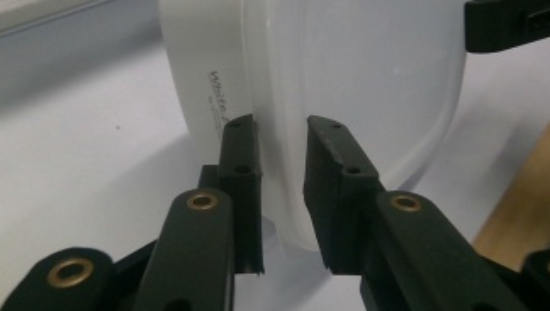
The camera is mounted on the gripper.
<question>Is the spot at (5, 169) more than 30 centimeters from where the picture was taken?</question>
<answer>Nope</answer>
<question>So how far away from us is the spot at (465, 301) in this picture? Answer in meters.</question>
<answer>It's 0.052 meters away.</answer>
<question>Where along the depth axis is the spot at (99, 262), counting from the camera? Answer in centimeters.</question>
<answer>The depth is 5.9 centimeters.</answer>
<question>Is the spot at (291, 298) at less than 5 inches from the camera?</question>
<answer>Nope</answer>
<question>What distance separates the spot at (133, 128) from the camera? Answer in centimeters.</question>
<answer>Depth: 18.0 centimeters.</answer>
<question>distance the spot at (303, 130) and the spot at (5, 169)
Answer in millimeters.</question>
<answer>I get 130 millimeters.</answer>
